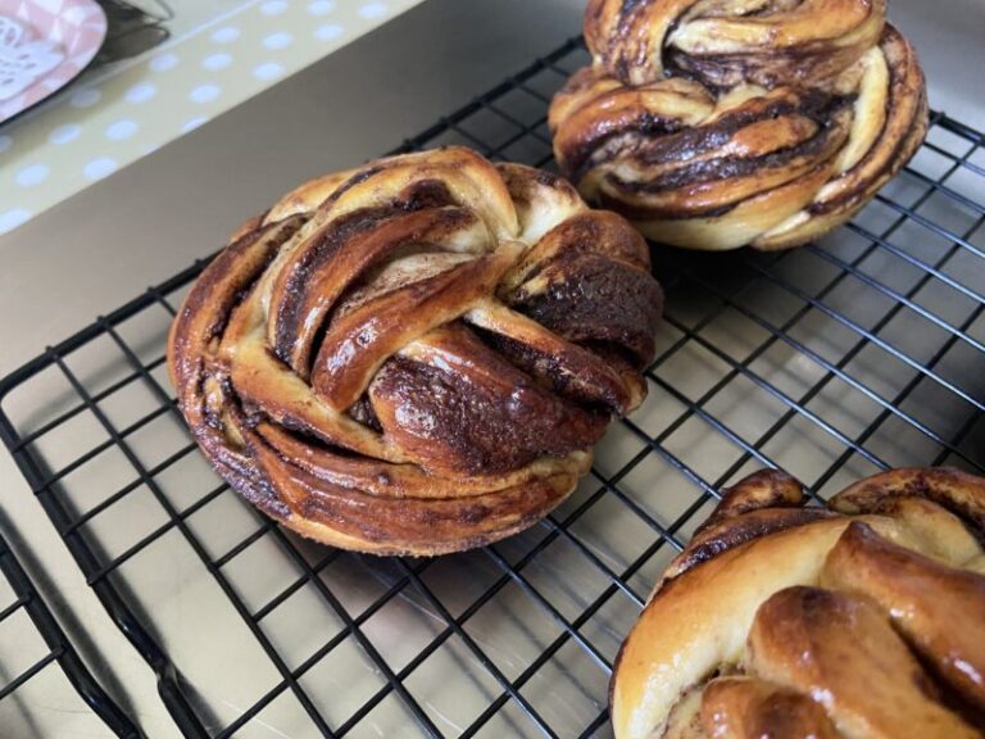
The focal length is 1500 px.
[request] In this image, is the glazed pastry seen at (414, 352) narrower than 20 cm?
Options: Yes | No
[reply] Yes
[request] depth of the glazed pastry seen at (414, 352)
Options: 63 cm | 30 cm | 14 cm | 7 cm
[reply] 30 cm
